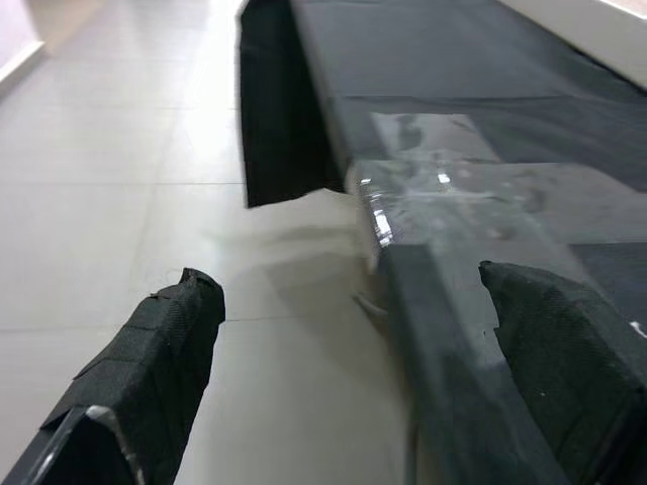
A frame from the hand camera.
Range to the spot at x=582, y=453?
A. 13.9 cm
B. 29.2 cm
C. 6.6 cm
C
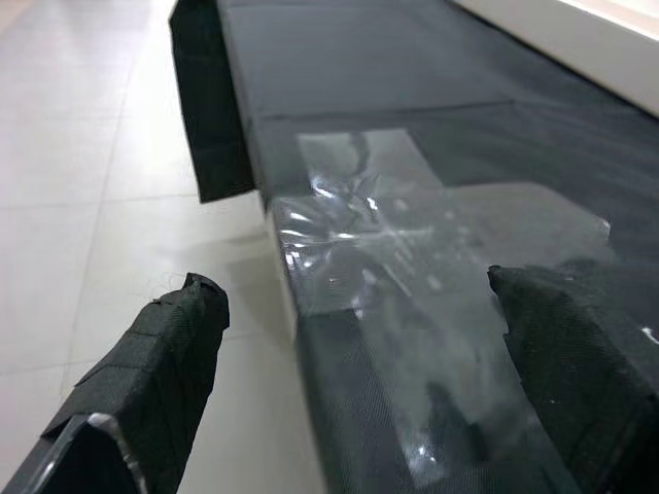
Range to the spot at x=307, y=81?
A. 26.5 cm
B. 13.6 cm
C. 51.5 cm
A
